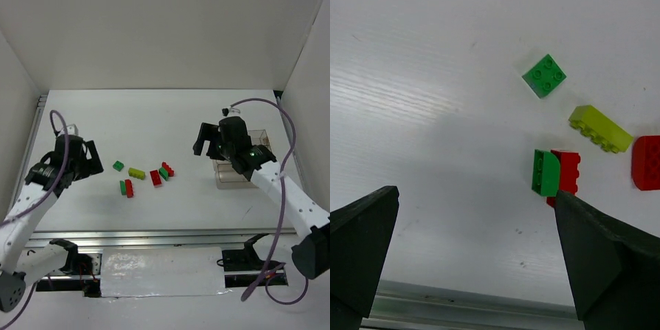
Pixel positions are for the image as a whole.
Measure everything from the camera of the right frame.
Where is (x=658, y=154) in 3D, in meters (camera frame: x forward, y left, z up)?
(0.337, -0.189, 0.012)

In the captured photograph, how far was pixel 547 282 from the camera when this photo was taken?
0.354 m

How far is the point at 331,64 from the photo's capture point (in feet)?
0.906

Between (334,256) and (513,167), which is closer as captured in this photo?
(334,256)

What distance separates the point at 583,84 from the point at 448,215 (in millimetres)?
210

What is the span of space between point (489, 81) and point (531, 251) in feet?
0.655

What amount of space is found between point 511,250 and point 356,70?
254 mm

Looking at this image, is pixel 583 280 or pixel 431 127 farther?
pixel 431 127

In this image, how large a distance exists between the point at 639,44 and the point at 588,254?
316mm

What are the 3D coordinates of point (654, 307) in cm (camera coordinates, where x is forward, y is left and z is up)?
(6.5, -3.5, -3.2)

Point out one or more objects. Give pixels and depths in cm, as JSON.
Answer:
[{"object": "green square brick", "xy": [545, 75], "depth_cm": 29.8}, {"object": "long yellow-green brick", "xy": [601, 128], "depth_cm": 30.5}, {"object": "flat red brick", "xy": [650, 163], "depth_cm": 33.6}]

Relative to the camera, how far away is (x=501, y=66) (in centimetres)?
30.7

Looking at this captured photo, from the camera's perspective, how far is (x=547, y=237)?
1.131 feet

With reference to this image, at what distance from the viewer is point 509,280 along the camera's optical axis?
344mm

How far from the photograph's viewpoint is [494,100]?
1.019 ft

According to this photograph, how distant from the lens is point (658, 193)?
36.5 cm

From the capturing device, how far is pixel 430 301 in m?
0.332

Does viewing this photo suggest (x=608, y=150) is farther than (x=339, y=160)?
Yes
